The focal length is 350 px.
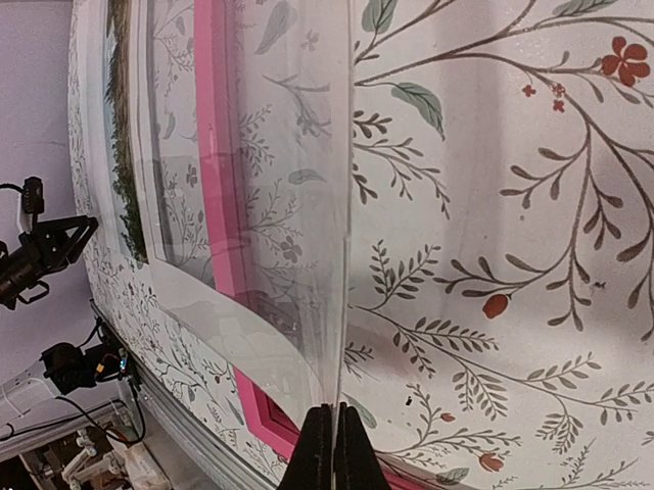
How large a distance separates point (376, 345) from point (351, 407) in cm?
6.9

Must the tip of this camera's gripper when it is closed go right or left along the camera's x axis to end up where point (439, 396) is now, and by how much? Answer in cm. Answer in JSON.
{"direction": "right", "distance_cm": 4.7}

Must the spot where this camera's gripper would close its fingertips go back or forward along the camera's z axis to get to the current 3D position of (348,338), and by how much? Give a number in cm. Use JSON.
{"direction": "forward", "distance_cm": 7.1}

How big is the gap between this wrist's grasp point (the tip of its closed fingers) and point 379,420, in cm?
8.5

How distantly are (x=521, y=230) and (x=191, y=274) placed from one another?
23.2 cm

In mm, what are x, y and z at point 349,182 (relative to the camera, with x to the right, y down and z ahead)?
(9, -25, 142)

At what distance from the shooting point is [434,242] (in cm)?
12.5

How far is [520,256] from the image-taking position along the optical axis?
10.5cm

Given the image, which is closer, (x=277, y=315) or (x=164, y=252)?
(x=277, y=315)

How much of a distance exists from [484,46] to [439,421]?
15.3 centimetres

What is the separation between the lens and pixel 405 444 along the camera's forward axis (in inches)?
6.15

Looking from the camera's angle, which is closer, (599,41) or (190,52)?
(599,41)

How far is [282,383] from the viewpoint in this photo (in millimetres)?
195

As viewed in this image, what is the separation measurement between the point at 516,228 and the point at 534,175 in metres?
0.02

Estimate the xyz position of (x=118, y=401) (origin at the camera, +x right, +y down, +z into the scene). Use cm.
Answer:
(-56.7, 42.6, 75.2)

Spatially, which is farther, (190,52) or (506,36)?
(190,52)

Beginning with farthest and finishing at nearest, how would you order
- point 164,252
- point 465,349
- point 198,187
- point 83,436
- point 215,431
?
point 83,436, point 215,431, point 164,252, point 198,187, point 465,349

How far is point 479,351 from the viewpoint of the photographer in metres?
0.12

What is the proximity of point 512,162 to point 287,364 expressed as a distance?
156 millimetres

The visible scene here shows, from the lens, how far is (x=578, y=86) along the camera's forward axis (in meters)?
0.08

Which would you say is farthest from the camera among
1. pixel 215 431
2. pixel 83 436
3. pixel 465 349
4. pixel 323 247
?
pixel 83 436

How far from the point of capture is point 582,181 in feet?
0.28

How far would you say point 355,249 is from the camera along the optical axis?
150 mm

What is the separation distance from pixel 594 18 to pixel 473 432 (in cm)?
16.4

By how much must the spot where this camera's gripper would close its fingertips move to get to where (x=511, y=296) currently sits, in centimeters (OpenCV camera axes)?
(6.2, -3.4, 1.6)

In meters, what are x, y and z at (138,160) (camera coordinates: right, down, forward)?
(-0.177, -0.077, 0.285)

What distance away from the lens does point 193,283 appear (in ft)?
0.85
